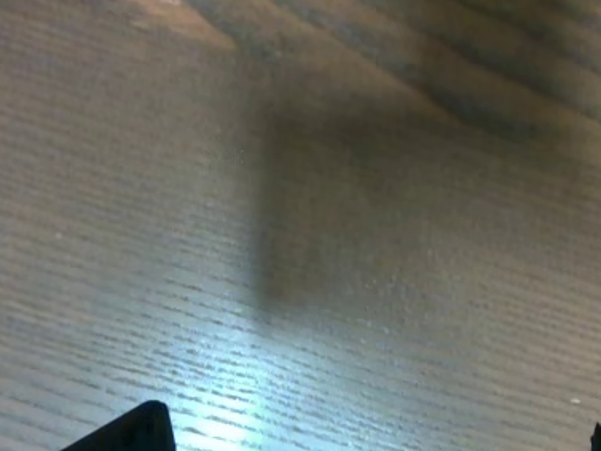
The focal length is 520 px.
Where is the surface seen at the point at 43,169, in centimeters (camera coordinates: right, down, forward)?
(-8.3, -1.8, 18.4)

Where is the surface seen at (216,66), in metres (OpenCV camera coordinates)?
(-0.027, -0.052, 0.179)

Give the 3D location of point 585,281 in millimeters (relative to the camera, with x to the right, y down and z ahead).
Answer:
(101, 20, 170)

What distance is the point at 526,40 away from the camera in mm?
171

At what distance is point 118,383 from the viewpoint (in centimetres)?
18.3

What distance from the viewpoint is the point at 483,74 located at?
173 mm

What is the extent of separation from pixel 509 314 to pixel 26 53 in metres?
0.183

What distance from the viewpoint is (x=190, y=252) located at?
181mm

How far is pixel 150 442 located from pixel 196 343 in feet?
0.293

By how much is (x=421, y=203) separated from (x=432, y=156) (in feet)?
0.053

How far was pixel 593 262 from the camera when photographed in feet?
0.558

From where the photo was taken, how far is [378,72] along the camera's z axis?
17.5cm

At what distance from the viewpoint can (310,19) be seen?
177mm

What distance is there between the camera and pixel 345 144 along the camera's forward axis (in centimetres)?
17.7

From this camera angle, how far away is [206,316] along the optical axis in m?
0.180

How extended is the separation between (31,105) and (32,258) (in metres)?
0.050

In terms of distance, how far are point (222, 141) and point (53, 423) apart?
4.36 inches

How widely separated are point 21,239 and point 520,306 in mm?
170
